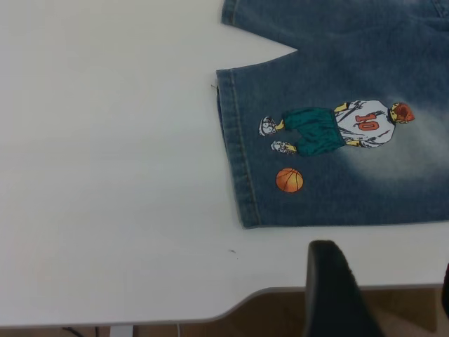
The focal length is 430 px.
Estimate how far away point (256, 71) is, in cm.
46.9
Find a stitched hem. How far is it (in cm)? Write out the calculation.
Location: (245, 196)
Endpoints: (227, 150), (244, 147)
Apparent size = √((244 − 227)² + (150 − 147)²) = 17 px
True size ≈ 1.7 cm
Distance = focal length × true size ÷ apparent size = 430 × 1.7 ÷ 17 = 43.0 cm
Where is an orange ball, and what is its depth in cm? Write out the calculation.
Location: (289, 179)
Endpoints: (276, 180), (302, 180)
Apparent size = 302 − 276 = 26 px
True size ≈ 2.4 cm
Distance = focal length × true size ÷ apparent size = 430 × 2.4 ÷ 26 = 39.7 cm
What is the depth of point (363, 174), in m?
0.41
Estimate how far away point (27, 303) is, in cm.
36.8
